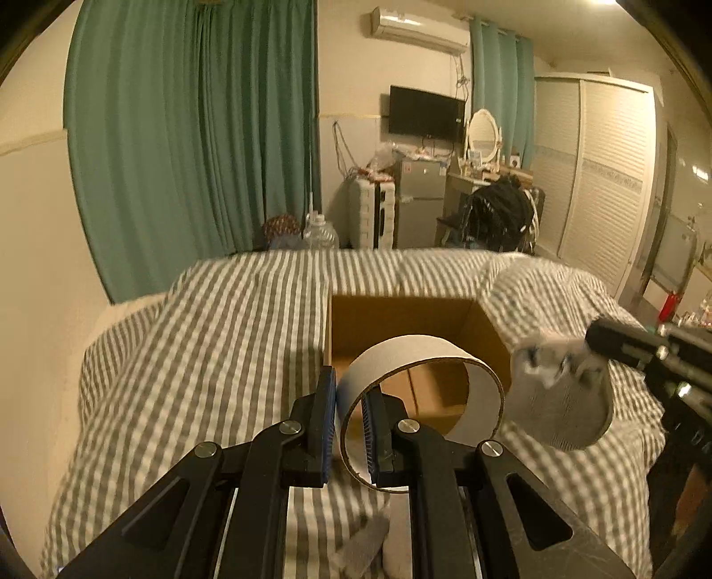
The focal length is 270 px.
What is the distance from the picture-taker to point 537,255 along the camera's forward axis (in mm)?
2425

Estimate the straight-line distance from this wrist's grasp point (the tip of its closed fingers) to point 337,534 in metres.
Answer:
0.175

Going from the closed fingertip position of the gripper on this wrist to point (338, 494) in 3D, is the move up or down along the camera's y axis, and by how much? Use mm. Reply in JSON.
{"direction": "down", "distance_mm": 155}

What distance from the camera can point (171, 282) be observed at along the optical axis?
115.0 cm

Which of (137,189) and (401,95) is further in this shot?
(401,95)

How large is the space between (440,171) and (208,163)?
1829 millimetres

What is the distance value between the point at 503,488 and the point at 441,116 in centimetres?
261.2

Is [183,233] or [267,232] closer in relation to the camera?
[183,233]

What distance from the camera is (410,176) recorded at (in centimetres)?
182.8

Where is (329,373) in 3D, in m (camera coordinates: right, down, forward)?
(-0.007, 0.028, 0.111)

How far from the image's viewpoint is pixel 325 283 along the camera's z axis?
52.9cm

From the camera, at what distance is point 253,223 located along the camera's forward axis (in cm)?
226.0

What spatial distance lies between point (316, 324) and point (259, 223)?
2.104 metres

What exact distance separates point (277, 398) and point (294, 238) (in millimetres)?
1919

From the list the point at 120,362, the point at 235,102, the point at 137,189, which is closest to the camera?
the point at 120,362

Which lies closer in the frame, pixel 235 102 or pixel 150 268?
pixel 150 268

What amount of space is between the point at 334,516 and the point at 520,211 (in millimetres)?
1591

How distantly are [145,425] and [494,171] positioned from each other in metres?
2.772

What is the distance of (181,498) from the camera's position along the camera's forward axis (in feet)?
0.156

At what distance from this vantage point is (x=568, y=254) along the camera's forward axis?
78.53 inches

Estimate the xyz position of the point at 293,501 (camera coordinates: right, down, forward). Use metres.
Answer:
(-0.046, 0.172, 0.194)

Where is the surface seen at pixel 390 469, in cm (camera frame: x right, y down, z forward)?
(1.2, 4.5, 6.5)

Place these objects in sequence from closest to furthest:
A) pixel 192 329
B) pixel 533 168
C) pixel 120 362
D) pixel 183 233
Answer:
pixel 192 329 < pixel 120 362 < pixel 183 233 < pixel 533 168

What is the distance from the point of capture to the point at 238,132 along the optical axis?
5.793ft

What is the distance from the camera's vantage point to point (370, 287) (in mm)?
533

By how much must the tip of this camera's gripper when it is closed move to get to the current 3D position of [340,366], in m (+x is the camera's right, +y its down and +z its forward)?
(-0.009, 0.054, 0.264)

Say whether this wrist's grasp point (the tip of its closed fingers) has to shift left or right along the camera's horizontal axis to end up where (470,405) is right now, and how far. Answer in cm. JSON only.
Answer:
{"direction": "right", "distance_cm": 7.2}
